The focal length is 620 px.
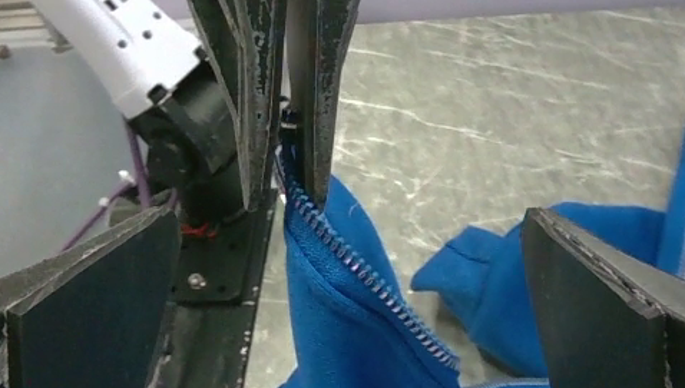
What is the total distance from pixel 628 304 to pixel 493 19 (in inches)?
25.61

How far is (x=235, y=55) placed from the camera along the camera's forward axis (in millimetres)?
178

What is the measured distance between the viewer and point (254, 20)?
0.143 meters

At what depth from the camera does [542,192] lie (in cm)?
52.5

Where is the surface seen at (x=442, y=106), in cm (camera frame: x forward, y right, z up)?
(60.8, 9.9, 8.7)

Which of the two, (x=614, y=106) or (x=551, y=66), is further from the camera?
(x=551, y=66)

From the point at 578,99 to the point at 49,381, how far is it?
0.576 m

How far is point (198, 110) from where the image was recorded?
43.8 centimetres

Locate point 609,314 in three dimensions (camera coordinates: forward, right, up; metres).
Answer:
(0.094, 0.041, -0.018)

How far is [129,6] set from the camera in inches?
16.44

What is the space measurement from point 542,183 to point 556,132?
2.62 inches

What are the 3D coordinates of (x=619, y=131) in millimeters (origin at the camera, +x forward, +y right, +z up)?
(556, 255, 58)

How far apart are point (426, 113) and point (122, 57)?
29.7cm

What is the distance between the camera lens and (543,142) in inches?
22.04

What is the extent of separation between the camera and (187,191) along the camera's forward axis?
49.5 centimetres

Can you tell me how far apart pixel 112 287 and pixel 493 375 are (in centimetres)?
36.5

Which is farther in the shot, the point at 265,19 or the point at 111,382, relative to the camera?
the point at 265,19

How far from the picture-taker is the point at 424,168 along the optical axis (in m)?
0.561

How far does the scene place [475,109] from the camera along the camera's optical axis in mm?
600

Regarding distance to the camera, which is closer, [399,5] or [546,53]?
[546,53]

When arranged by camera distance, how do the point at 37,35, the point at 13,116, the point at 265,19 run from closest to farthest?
the point at 265,19 → the point at 13,116 → the point at 37,35

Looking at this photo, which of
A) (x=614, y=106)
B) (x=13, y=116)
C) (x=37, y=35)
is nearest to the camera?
(x=614, y=106)

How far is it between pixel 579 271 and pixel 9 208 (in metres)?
0.599
